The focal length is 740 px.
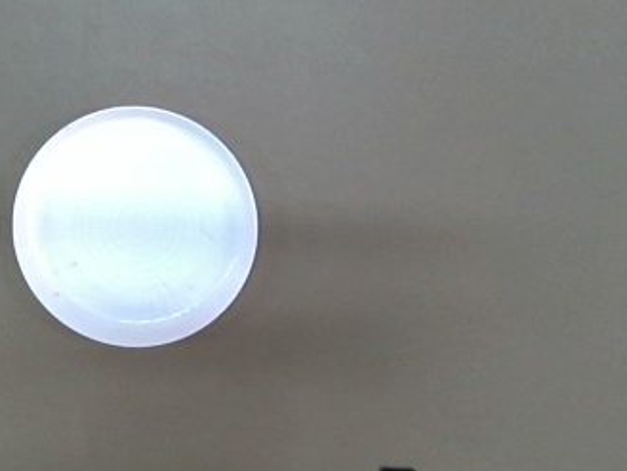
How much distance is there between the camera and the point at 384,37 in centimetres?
55.8

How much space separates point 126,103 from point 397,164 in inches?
8.33

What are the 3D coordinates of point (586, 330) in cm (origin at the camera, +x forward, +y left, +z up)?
(62.5, -21.6, -7.6)

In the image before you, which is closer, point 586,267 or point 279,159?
point 279,159

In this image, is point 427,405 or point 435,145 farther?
point 427,405

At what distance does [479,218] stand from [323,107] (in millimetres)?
150

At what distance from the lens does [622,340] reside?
0.63 metres

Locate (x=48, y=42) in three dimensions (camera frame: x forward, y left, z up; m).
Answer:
(0.523, 0.196, 0.143)

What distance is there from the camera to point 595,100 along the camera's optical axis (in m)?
0.59

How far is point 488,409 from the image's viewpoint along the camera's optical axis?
62.6 centimetres

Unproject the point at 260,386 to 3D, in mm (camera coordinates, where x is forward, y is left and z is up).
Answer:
(597, 44, -121)

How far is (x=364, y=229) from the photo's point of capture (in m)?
0.58

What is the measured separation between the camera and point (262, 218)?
571 mm

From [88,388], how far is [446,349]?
11.39 inches

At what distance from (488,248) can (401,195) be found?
8.3cm

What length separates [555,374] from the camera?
62.8 centimetres

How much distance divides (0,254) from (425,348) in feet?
1.13

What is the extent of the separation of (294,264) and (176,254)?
93 mm

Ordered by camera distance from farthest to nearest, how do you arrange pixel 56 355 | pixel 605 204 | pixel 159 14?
1. pixel 605 204
2. pixel 56 355
3. pixel 159 14

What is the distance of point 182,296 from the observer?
56.7 cm

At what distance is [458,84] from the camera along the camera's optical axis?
57.3 centimetres

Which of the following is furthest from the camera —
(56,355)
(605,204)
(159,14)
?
(605,204)

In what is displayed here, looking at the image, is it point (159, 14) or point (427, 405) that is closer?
point (159, 14)
